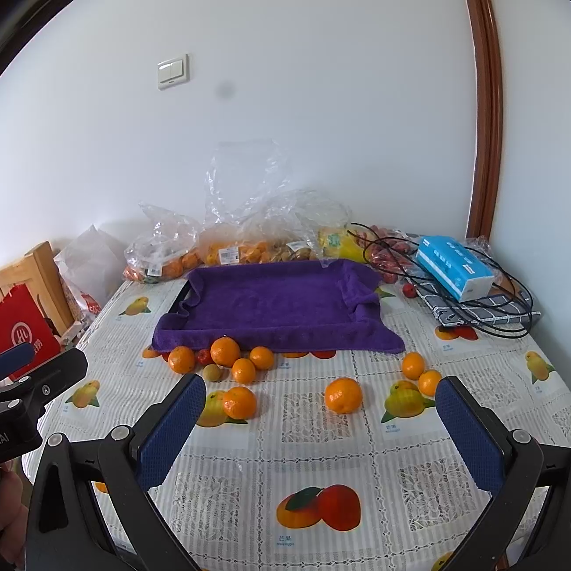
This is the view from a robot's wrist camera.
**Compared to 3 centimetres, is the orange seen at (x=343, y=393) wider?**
Yes

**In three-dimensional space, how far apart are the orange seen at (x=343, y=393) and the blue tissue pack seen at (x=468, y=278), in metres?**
~0.302 metres

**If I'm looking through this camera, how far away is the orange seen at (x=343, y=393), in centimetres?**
~29.4 centimetres

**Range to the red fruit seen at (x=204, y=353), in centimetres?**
~36.5 centimetres

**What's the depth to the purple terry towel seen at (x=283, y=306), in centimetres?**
~47.9 centimetres

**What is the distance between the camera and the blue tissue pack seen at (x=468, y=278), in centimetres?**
~42.4 centimetres

